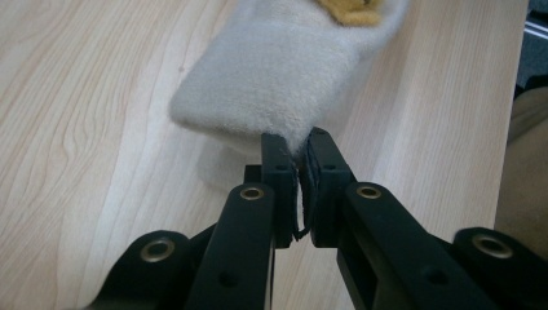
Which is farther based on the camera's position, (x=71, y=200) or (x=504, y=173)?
(x=504, y=173)

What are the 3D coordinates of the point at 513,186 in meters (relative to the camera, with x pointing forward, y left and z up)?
(0.195, -0.168, -0.022)

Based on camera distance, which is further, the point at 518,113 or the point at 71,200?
the point at 518,113

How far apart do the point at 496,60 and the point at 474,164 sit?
0.088m

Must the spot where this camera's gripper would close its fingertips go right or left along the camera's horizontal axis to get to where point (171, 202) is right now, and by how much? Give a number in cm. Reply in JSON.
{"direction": "left", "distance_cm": 7.0}

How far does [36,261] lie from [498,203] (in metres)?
0.296

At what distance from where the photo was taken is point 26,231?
170 mm

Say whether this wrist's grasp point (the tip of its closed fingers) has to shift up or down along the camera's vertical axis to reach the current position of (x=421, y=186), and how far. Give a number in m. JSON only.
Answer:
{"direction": "down", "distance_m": 0.025}

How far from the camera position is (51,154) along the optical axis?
0.183 meters

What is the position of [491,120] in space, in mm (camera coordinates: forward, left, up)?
(198, -154, 24)

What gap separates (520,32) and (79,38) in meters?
0.337

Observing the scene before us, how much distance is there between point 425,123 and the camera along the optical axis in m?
0.196

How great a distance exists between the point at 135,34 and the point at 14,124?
10.2cm

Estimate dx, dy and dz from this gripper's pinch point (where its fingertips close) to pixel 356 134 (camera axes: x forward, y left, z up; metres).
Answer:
(0.084, -0.051, 0.009)

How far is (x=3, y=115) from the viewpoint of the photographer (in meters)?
0.190

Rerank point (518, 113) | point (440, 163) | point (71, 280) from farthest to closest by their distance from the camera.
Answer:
point (518, 113) → point (440, 163) → point (71, 280)

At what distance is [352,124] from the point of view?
0.637 ft

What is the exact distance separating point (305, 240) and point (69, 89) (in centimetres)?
19.3

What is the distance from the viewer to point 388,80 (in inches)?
8.02

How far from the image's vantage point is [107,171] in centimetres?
18.1

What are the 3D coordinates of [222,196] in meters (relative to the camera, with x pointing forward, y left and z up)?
(0.179, 0.033, -0.027)

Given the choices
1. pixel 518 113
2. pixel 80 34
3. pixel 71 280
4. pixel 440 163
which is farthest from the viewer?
pixel 518 113

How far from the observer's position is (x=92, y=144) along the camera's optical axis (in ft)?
0.610

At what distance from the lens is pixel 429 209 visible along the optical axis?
18.0cm

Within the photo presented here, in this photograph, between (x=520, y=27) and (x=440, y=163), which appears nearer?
(x=440, y=163)

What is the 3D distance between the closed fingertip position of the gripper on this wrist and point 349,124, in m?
0.100
